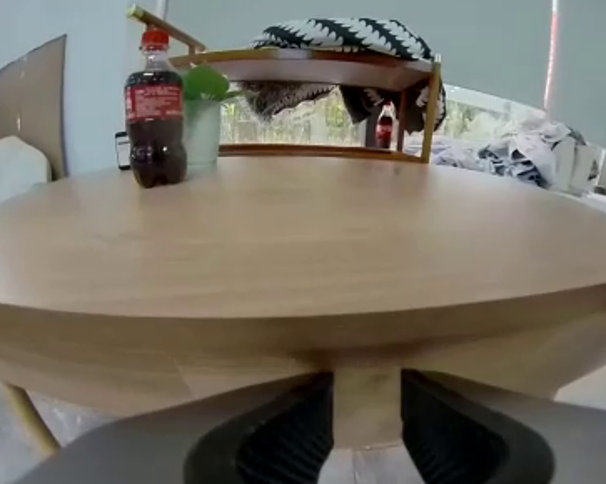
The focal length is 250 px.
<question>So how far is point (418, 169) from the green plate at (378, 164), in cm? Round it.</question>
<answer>No green plate in this image.</answer>
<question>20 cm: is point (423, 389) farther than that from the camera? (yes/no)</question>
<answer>No.</answer>
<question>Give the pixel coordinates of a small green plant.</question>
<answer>(204, 89)</answer>
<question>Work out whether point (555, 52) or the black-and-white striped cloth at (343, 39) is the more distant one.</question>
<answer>point (555, 52)</answer>
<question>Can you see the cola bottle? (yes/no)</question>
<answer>Yes.</answer>
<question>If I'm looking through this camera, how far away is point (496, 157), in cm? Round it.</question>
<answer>91</answer>
